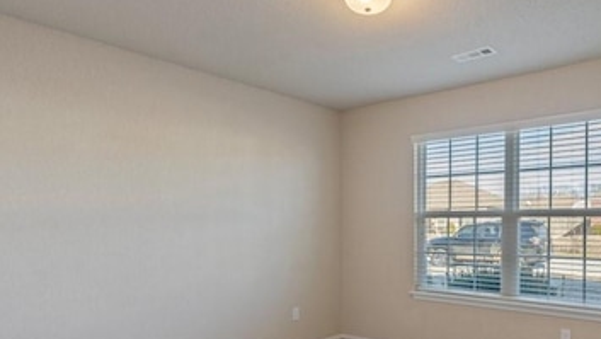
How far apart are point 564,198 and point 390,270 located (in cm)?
180

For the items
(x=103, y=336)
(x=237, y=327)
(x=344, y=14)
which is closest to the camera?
(x=344, y=14)

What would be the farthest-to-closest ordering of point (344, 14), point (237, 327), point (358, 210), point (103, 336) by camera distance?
point (358, 210)
point (237, 327)
point (103, 336)
point (344, 14)

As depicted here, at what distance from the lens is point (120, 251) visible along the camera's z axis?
11.9 feet

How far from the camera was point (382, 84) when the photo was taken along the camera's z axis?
428cm

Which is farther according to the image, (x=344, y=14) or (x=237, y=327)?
(x=237, y=327)

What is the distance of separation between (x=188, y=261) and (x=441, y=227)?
2.20 metres

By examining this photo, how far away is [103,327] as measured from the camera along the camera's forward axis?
3.48m

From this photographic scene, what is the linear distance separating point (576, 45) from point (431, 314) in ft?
8.33

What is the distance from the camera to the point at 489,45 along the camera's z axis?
10.6 feet

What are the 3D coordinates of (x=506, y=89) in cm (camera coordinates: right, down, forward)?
(171, -66, 393)

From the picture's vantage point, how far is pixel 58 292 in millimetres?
3323

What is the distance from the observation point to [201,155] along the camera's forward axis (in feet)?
13.5

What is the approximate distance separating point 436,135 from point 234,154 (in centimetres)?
179

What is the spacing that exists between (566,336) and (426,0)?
8.62 ft

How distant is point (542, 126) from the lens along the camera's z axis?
3.69 meters

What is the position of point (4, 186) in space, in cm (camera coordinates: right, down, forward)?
(-167, 11, 318)

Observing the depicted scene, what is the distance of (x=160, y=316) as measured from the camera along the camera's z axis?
377 centimetres

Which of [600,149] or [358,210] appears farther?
[358,210]

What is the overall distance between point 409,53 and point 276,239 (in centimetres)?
208

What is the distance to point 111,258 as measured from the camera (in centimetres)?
357

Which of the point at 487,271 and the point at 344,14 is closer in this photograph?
the point at 344,14

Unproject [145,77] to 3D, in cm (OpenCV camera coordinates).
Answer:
(-107, -64, 384)
